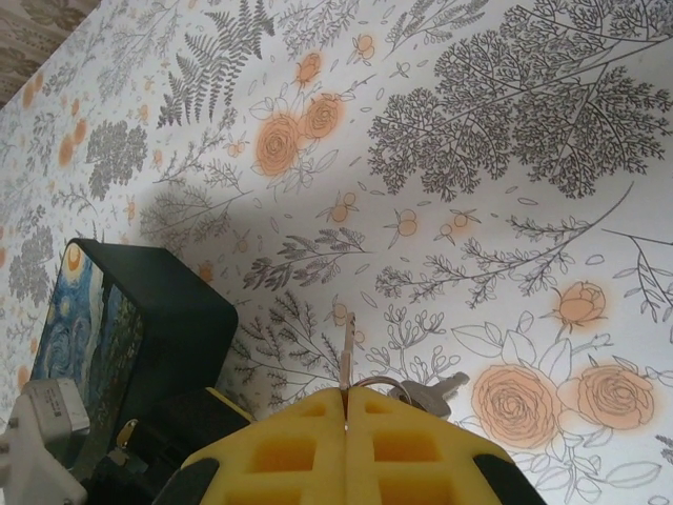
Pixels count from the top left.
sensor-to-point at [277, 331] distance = 11.1 inches
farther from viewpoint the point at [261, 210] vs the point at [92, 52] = The point at [92, 52]
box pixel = [159, 327]
